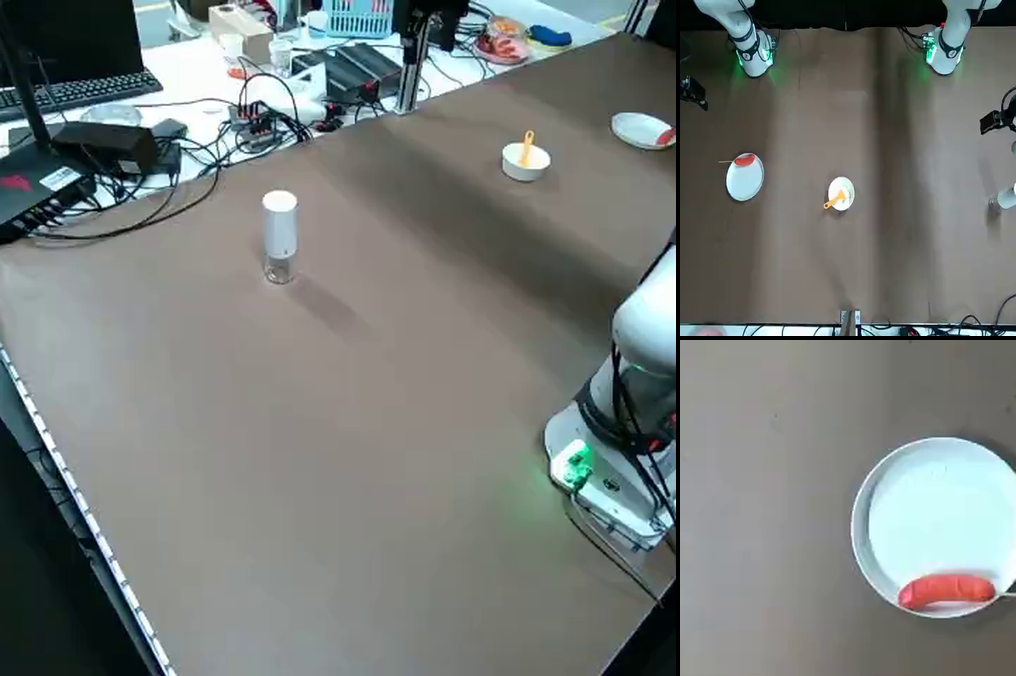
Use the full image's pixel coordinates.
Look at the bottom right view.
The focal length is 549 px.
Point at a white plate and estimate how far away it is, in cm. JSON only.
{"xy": [941, 511], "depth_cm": 56.5}
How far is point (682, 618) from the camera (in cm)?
60.4
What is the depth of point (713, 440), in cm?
56.8
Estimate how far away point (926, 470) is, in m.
0.558
